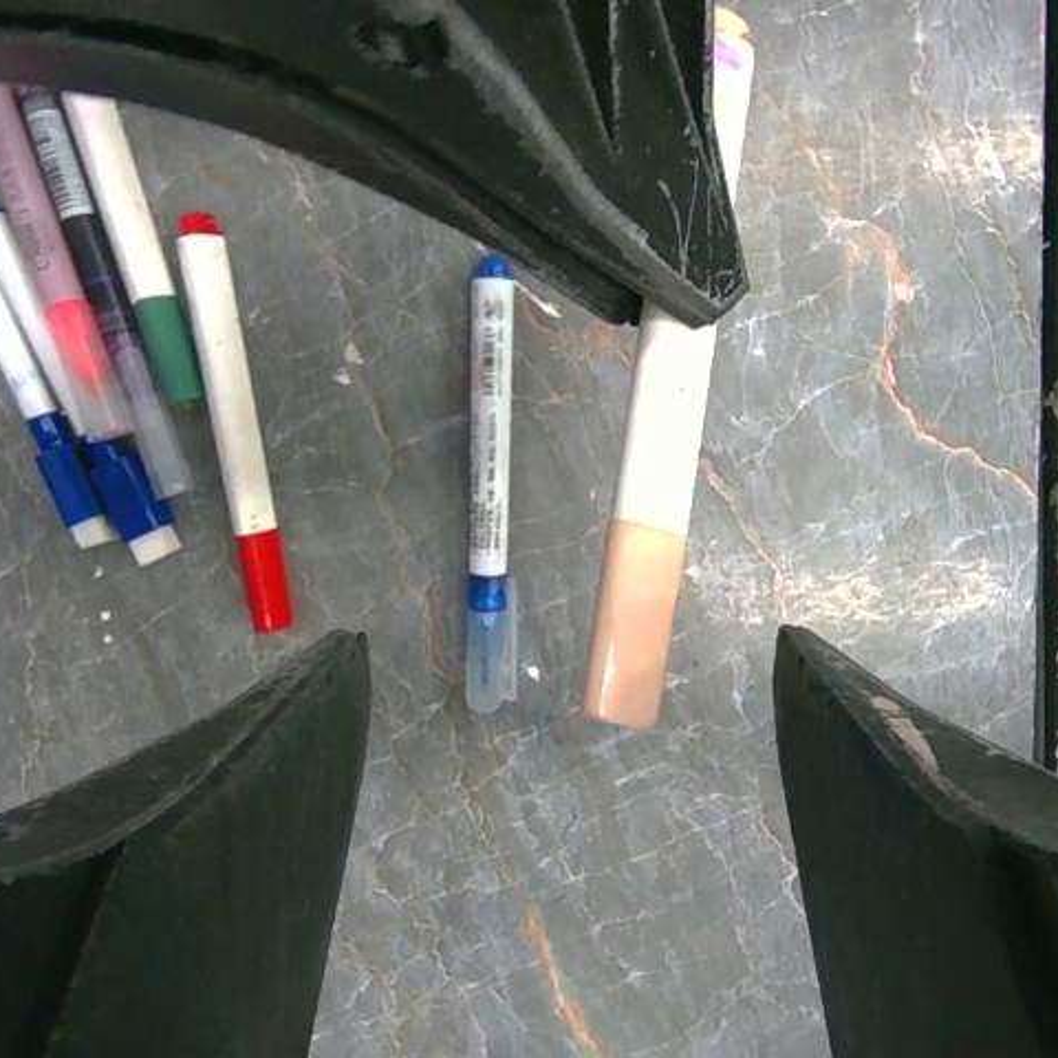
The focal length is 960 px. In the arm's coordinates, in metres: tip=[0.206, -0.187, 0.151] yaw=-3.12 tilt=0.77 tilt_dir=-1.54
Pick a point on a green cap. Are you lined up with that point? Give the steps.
Green cap: pixel (159, 309)
Spot straight below the gripper: (568, 650)
Offset right in the image ≈ -0.119 m
Offset up in the image ≈ 0.069 m
Image right, in the arm's axes = (cos(yaw), sin(yaw)) = (cos(-3.12), sin(-3.12)) = (-1.000, -0.022)
Image up, in the arm's axes = (-sin(yaw), cos(yaw)) = (0.022, -1.000)
Move = offset right * image right + offset up * image up = -0.119 * (-1.000, -0.022) + 0.069 * (0.022, -1.000) = (0.121, -0.066) m
Goal = tip + move = (0.206, -0.187) + (0.121, -0.066) = (0.327, -0.253) m
Distance to move = sqrt(0.121^2 + (-0.066)^2) = 0.138 m
Lined up (within 0.02 m)? 0.138 >= 0.02, so no
